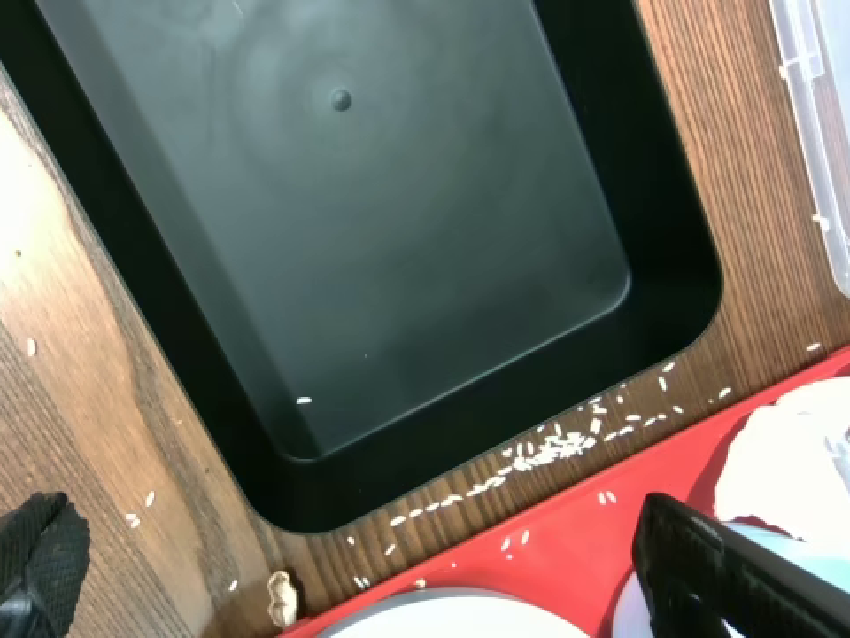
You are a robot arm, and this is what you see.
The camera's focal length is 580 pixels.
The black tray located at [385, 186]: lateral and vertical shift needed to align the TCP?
right 10 mm, up 21 mm
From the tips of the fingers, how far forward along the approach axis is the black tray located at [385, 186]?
151 mm
